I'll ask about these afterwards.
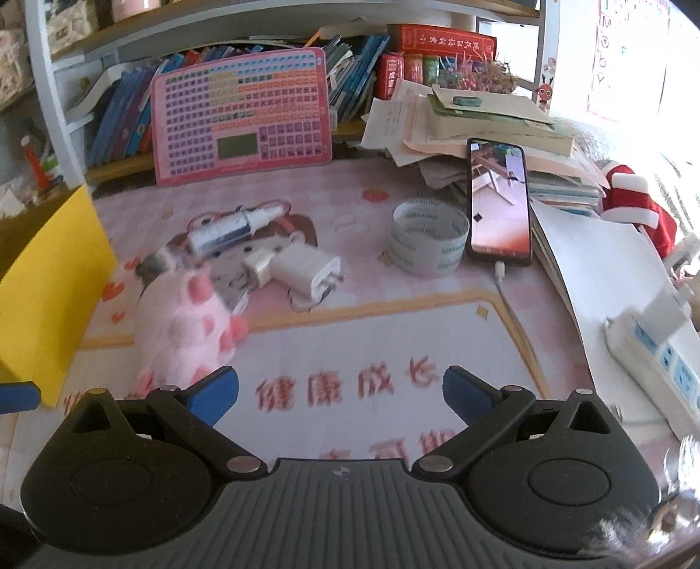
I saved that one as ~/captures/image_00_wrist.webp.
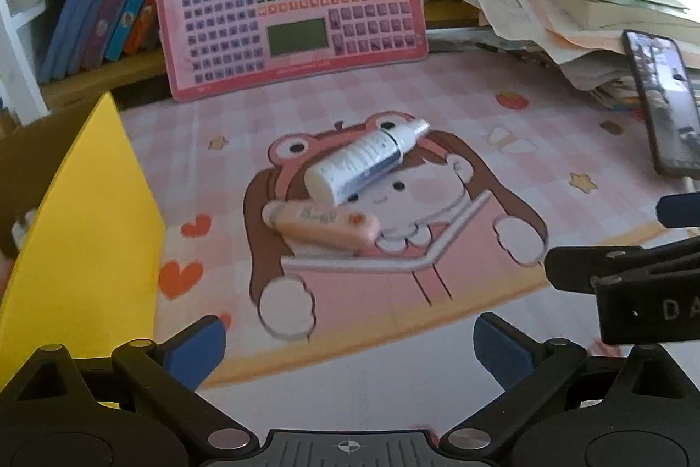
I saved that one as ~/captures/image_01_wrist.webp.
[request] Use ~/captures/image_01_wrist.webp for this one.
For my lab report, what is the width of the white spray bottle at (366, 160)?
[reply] Around 3.3 cm
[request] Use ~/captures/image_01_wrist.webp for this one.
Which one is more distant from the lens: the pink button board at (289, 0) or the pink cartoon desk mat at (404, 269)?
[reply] The pink button board
